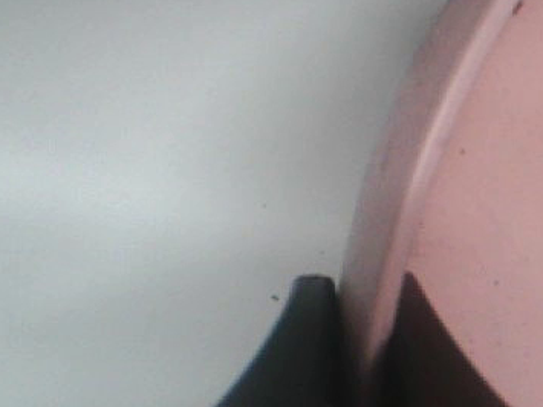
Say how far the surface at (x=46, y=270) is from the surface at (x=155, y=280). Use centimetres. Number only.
3
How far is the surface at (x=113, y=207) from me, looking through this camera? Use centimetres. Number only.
21
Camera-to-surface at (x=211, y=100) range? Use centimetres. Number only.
22
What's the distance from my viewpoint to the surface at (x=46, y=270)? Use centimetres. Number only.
21
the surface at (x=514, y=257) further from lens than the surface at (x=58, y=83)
nope
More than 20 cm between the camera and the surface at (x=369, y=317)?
nope
